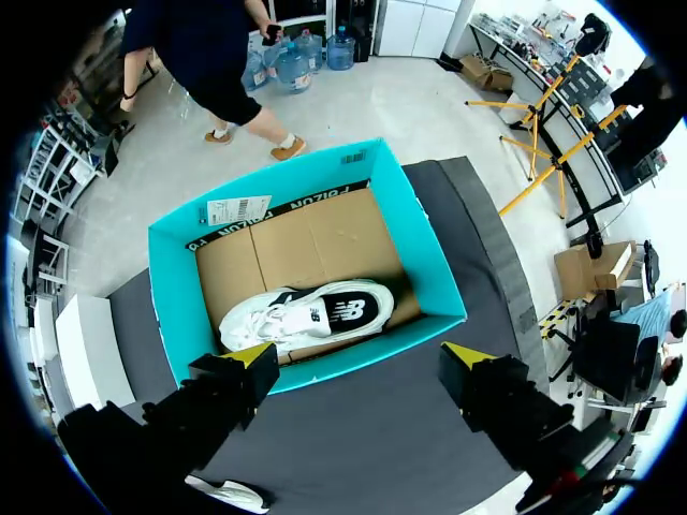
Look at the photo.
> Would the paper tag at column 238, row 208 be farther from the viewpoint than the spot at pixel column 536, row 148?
No
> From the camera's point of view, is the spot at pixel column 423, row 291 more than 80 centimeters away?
No
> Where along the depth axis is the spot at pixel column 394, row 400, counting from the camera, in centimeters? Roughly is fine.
37 centimeters or so.
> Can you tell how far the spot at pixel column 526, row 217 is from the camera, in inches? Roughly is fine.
I'd say 54 inches.
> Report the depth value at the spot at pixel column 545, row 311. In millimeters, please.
Maybe 1256 millimeters.
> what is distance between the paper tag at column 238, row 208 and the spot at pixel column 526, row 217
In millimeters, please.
Approximately 1845 millimeters.
